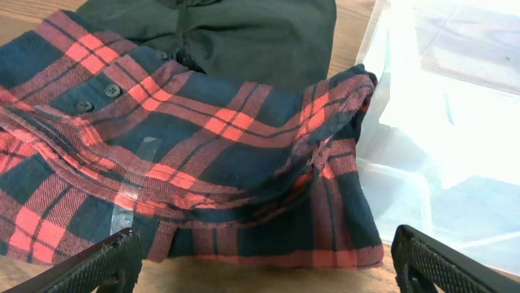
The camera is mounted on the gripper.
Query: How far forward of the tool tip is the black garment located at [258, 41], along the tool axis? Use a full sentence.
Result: Along the tool axis, the black garment located at [258, 41] sits beyond the tool tip by 0.214 m.
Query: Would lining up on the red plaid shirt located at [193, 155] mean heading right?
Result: Nope.
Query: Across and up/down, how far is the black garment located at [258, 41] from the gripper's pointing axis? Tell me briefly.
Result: Shift 0.003 m left and 0.051 m up.
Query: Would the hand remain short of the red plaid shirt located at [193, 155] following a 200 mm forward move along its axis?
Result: Nope.
